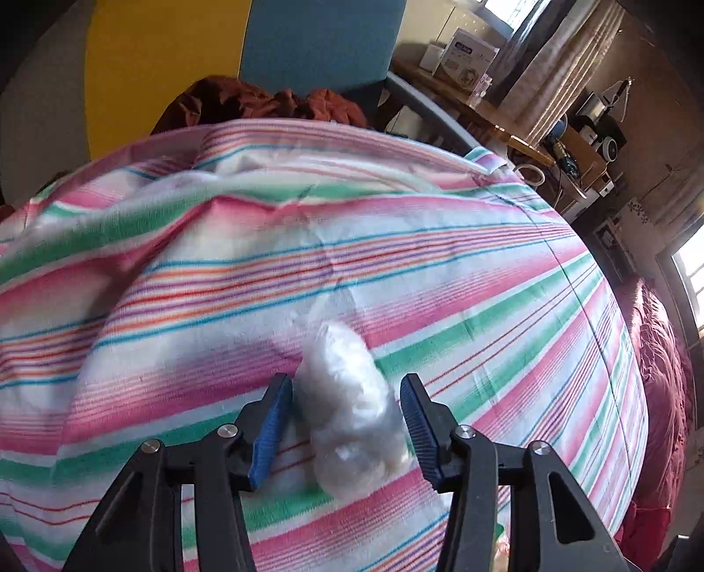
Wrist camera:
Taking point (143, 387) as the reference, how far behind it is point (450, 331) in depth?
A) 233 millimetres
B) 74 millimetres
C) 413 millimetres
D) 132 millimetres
B
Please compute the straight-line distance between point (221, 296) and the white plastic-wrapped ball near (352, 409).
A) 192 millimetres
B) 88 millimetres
B
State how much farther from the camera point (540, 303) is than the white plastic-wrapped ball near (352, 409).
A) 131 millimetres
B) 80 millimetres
A
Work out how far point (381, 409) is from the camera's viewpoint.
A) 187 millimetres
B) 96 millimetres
B
